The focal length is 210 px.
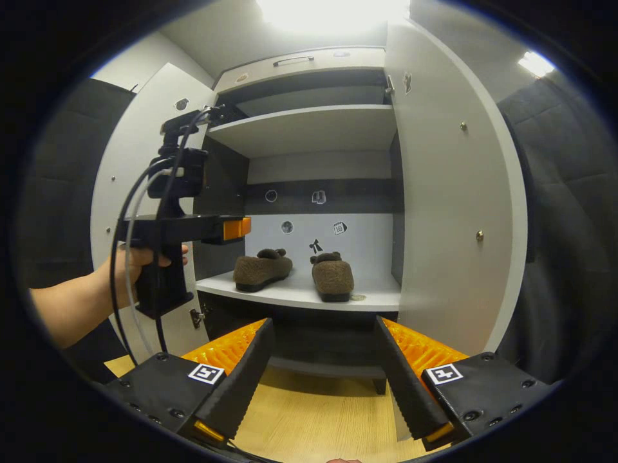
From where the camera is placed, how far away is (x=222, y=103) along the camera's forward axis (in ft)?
1.633

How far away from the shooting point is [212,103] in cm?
45.2

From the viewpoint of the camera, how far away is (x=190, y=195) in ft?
0.805

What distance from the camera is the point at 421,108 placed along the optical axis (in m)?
0.202

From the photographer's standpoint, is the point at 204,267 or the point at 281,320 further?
the point at 281,320

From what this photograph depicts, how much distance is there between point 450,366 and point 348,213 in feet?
2.084

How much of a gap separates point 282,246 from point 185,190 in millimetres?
512

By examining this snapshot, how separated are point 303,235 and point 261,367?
2.009ft

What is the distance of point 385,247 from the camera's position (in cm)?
64.4

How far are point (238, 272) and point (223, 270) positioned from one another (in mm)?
195

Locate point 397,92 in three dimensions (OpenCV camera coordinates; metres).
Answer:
(0.165, -0.314, 0.287)

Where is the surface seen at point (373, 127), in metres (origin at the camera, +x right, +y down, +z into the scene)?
(0.168, -0.322, 0.471)

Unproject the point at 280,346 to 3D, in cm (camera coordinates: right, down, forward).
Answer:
(-8.4, 35.0, 47.1)

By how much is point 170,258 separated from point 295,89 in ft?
2.002

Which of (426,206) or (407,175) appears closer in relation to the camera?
(426,206)

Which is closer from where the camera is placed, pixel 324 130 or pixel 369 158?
pixel 324 130

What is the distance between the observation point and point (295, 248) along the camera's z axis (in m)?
0.715

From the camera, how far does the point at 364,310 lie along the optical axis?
34.6cm

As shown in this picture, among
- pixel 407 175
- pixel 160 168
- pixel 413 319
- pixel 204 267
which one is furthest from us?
pixel 204 267

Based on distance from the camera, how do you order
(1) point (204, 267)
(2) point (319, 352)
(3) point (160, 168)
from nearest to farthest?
1. (3) point (160, 168)
2. (2) point (319, 352)
3. (1) point (204, 267)

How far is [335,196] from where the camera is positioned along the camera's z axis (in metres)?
0.681

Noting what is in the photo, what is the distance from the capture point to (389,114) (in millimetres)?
390
